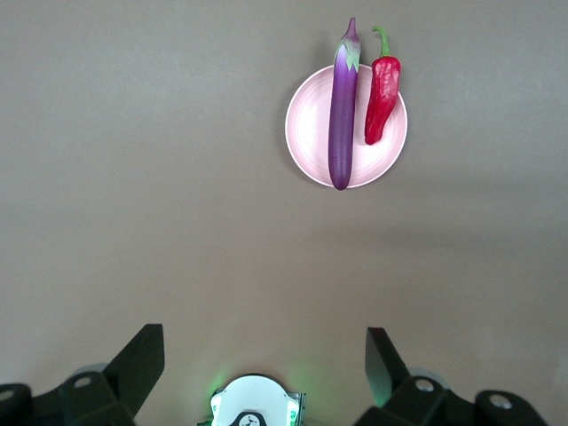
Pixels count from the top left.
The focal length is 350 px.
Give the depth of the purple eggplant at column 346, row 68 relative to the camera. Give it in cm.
50cm
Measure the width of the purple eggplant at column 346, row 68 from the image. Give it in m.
0.03m
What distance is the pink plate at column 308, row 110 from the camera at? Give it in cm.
57cm
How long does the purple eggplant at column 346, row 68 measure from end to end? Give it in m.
0.24m
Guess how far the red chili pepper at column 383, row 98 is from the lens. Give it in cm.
52cm
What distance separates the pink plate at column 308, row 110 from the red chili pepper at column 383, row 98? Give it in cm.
12cm
